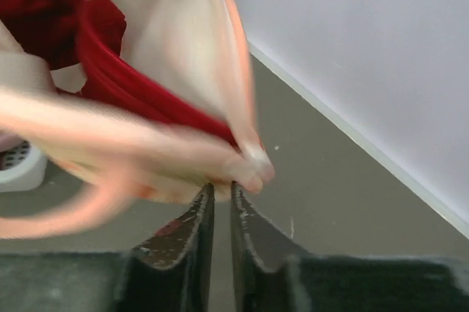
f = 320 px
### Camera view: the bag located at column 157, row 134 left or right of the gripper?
Left

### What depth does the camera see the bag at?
Around 12.5 cm

